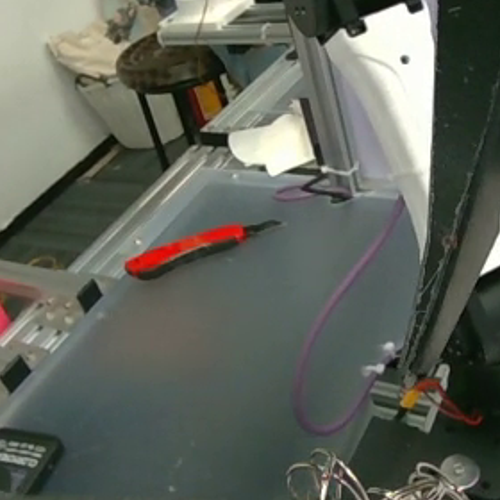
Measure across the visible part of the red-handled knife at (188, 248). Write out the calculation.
Real span ≈ 14.2 cm
Edge pixels: (128, 272), (249, 225)
Apparent span = √((249 - 128)² + (272 - 225)²) = 130 px
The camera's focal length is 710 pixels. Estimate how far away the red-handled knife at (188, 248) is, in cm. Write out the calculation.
Distance = focal length × real span / apparent span = 710 × 14.2 / 130 = 77.6 cm
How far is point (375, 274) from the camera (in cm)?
72.1
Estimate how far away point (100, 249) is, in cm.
83.3
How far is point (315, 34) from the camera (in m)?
0.483
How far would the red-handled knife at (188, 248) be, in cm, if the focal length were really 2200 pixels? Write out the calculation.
Distance = focal length × real span / apparent span = 2200 × 14.2 / 130 = 240.3 cm
